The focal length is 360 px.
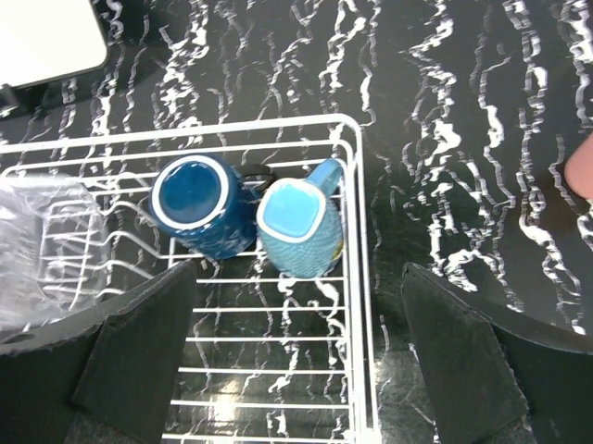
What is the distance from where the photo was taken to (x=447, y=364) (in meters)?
0.105

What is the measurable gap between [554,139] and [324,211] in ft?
0.956

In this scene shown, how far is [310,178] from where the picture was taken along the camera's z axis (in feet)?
1.026

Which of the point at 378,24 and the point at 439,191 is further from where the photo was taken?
the point at 378,24

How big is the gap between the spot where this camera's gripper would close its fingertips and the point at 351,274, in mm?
244

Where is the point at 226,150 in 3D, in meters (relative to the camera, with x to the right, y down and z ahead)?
(-0.091, -0.094, 0.450)

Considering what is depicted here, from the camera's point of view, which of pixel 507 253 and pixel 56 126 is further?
pixel 56 126

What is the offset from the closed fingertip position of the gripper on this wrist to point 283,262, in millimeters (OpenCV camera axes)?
(-13, 12, 169)

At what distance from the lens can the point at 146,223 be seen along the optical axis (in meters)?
0.441

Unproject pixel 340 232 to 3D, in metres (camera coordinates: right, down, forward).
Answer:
(0.037, 0.006, 0.336)

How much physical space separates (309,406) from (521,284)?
0.243m

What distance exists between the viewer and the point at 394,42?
454 mm

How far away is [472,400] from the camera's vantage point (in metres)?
0.090

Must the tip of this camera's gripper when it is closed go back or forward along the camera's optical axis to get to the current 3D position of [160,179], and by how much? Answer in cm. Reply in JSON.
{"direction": "forward", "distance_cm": 18.1}

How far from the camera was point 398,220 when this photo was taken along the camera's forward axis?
1.293 ft

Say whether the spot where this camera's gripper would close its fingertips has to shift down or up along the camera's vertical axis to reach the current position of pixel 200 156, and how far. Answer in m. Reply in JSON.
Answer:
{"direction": "up", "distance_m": 0.083}

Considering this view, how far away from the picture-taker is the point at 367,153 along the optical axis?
42.0 cm

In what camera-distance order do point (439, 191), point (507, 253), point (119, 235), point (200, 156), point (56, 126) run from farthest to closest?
point (56, 126)
point (119, 235)
point (439, 191)
point (507, 253)
point (200, 156)

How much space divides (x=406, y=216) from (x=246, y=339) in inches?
8.50

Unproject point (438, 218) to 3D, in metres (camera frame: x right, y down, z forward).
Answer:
(0.148, -0.008, 0.388)

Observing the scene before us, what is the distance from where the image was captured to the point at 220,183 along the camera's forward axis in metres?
0.321

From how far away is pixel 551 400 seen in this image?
0.062m

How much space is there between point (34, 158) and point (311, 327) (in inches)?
17.45

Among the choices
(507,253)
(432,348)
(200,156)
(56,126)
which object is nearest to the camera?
(432,348)

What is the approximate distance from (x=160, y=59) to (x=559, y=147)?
512mm

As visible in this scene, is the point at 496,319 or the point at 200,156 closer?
the point at 496,319

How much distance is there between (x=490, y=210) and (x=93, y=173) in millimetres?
485
